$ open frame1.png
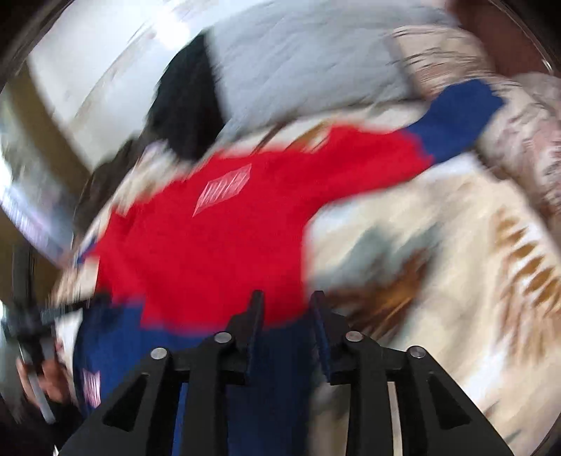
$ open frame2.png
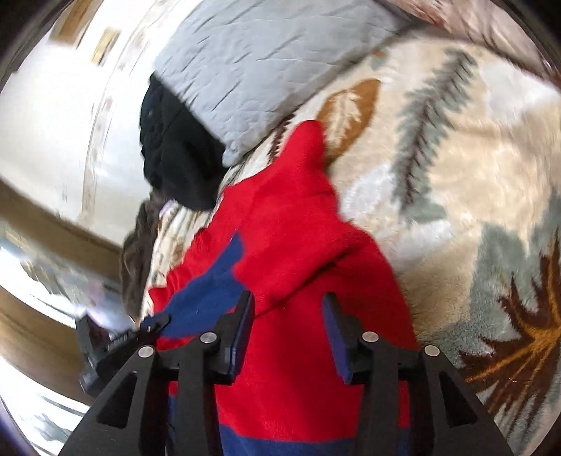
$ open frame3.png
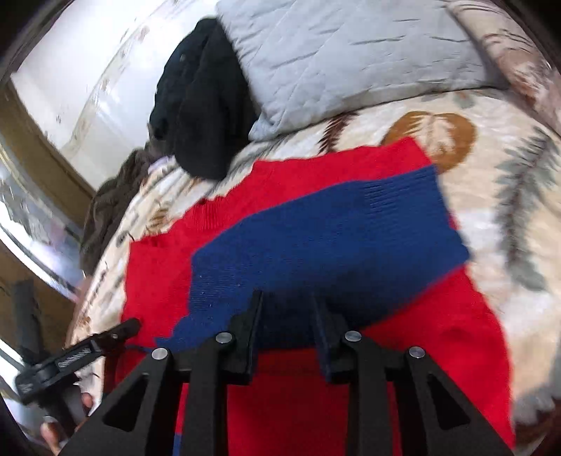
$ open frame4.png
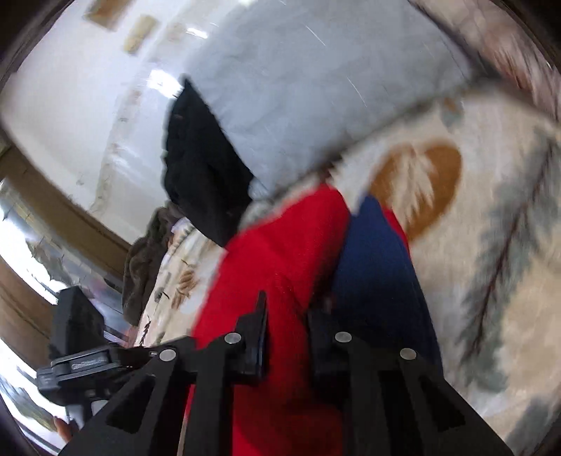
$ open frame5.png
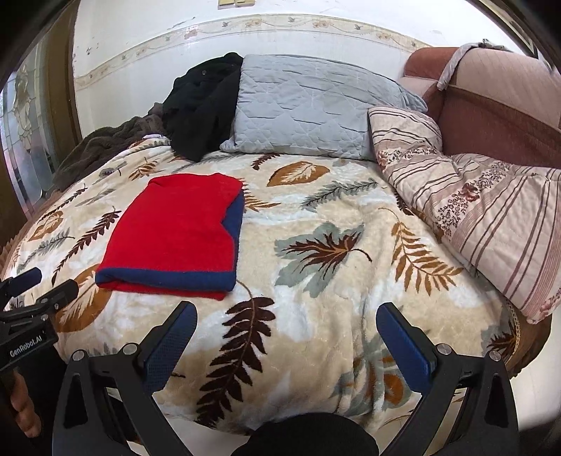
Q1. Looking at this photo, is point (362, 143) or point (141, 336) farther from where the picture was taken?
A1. Point (362, 143).

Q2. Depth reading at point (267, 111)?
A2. 0.551 m.

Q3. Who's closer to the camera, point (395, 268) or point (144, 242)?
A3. Point (144, 242).

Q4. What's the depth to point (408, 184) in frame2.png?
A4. 0.132 m.

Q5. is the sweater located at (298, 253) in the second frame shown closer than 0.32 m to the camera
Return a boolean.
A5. True

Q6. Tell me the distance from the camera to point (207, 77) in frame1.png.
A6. 0.402 m.

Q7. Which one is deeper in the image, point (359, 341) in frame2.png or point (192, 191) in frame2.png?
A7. Point (192, 191) in frame2.png.

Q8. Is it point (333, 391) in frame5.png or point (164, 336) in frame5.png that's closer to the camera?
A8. Point (164, 336) in frame5.png.

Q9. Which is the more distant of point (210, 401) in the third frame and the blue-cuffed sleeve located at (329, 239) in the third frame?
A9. The blue-cuffed sleeve located at (329, 239) in the third frame.

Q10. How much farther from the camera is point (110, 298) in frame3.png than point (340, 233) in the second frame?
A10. 0.152 m.

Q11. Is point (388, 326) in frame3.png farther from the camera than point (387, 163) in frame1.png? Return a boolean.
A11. False

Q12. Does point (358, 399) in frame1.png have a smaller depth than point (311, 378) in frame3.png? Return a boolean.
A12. True

